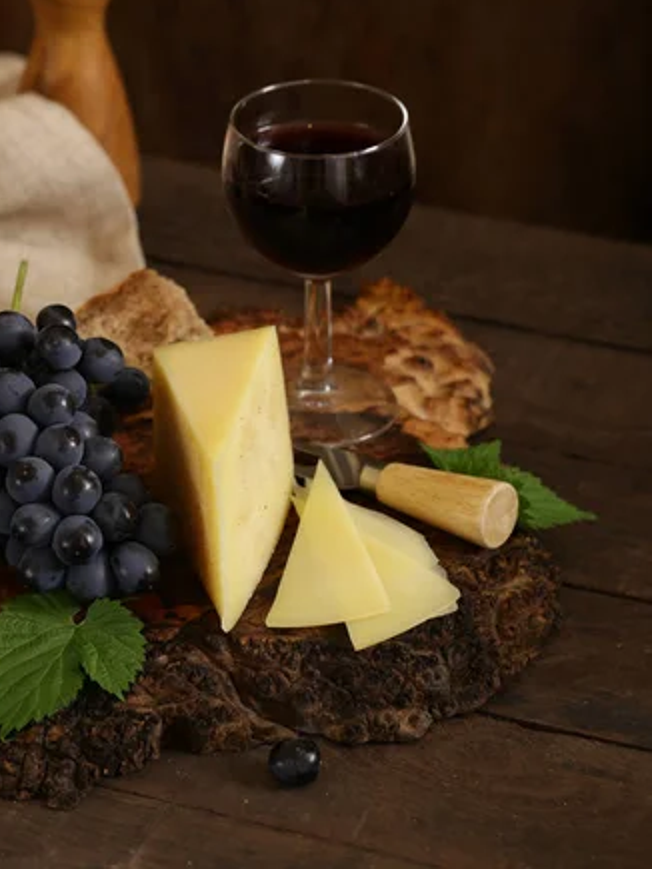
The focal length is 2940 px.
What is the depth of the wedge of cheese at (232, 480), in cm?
107.8
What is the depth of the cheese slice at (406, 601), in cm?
107.4
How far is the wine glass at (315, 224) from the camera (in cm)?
117.9
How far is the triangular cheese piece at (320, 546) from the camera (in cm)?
107.2
